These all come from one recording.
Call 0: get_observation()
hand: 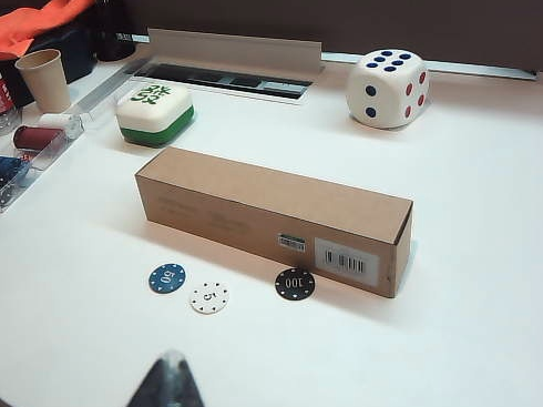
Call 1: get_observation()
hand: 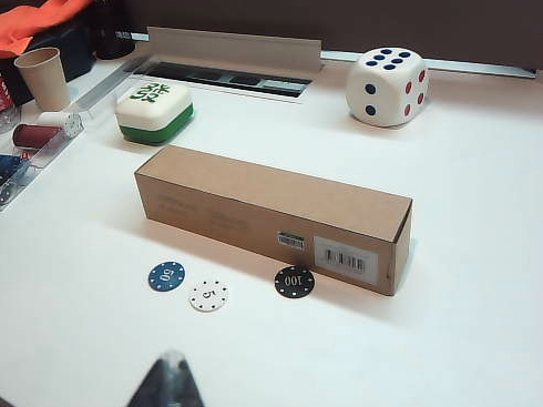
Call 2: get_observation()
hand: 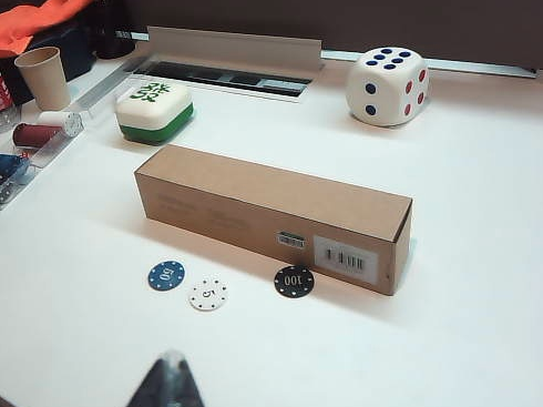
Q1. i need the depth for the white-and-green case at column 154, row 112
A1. 70.3 cm

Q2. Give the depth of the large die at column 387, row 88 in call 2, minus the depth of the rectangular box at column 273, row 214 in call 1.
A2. 15.8 cm

